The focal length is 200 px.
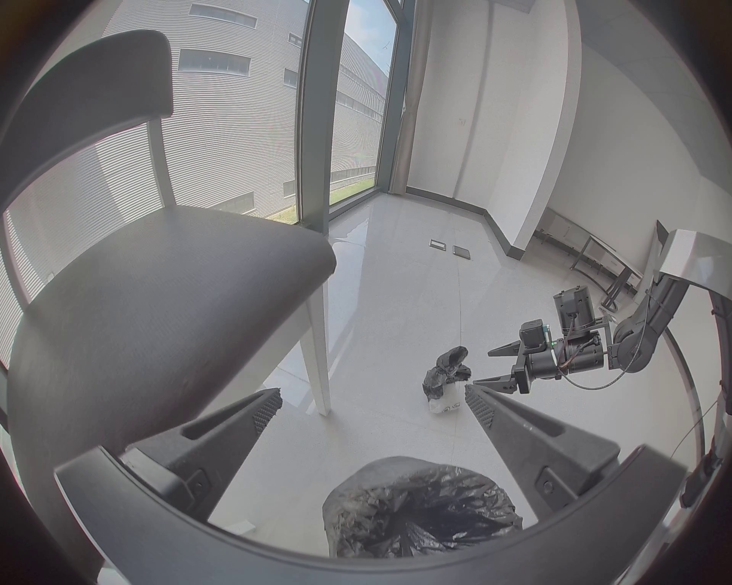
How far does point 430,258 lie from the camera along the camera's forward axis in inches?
43.20

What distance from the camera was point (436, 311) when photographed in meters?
0.764

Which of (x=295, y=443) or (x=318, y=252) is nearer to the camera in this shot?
(x=318, y=252)

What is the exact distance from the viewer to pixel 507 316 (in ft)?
2.606

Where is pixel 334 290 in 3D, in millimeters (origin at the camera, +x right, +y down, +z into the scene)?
(-125, -11, 785)

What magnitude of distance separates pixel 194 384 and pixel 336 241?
1100 millimetres

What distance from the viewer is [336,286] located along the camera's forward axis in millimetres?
806

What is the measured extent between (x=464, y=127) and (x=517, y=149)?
2.250ft

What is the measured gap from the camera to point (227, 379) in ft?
0.266

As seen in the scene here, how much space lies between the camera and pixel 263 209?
82.4 cm

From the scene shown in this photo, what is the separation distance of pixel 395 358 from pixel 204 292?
560mm

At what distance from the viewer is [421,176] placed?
2201 millimetres

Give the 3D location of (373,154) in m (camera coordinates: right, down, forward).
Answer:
(0.075, -1.452, 1.795)

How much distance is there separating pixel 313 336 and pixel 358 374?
0.362 meters

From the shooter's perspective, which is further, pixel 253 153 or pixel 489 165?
pixel 489 165

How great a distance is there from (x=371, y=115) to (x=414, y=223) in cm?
114.5

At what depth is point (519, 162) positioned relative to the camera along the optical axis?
1.318 m

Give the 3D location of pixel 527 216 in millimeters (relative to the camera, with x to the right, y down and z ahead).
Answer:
(1172, -558, 1119)

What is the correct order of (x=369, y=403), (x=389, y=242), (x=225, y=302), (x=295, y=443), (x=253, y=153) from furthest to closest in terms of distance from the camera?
(x=389, y=242), (x=253, y=153), (x=369, y=403), (x=295, y=443), (x=225, y=302)

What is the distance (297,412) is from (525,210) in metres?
1.788

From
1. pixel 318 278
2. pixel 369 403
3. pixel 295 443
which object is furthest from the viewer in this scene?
pixel 369 403

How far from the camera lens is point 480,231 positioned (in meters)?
1.678

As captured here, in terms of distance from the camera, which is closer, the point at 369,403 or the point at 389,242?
the point at 369,403
